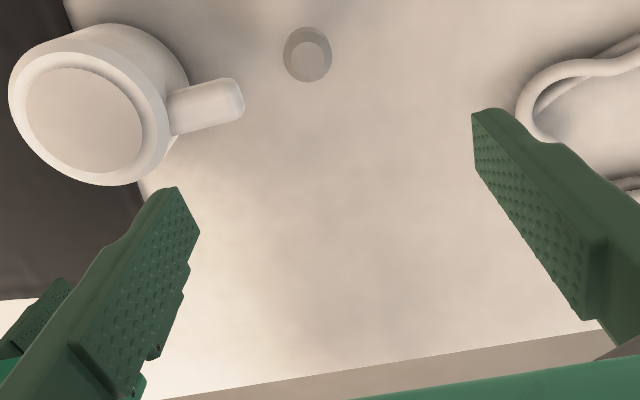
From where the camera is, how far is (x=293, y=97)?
374 millimetres

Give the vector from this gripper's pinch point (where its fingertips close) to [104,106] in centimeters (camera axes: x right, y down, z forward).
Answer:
(-15.5, -5.9, 14.3)

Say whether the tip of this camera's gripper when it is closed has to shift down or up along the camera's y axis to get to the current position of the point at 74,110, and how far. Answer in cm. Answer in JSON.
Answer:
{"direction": "up", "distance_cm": 5.6}

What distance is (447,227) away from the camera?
44.9 cm

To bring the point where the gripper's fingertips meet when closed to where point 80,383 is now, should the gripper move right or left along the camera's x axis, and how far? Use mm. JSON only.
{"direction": "left", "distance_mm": 55}

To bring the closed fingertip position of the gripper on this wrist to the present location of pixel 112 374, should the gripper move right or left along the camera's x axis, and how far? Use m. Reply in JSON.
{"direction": "left", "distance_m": 0.051}

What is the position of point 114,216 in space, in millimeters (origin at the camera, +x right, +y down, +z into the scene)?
(-222, 18, 439)

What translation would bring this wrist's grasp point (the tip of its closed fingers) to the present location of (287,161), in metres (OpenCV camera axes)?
(-0.034, -0.031, 0.262)

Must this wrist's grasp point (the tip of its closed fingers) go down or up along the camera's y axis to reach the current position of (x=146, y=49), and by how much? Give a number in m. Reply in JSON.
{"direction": "up", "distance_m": 0.109}

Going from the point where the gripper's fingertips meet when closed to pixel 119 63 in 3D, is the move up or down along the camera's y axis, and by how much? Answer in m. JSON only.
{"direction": "up", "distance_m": 0.086}

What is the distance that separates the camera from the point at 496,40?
347 millimetres

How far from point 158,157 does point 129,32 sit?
10.3cm

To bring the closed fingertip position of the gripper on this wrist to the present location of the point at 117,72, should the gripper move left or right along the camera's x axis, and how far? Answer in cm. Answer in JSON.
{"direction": "left", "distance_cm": 14.1}

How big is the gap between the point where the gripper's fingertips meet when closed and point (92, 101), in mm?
224

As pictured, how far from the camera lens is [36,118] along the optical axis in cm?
29.2

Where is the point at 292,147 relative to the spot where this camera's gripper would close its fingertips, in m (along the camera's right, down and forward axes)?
(-0.028, -0.044, 0.254)

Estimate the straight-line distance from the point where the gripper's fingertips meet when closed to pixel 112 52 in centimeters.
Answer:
21.7

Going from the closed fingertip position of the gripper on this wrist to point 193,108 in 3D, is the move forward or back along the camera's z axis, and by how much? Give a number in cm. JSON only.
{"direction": "forward", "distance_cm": 16.0}

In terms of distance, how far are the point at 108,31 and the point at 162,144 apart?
0.094 m

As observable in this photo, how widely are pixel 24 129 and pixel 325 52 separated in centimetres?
22.8
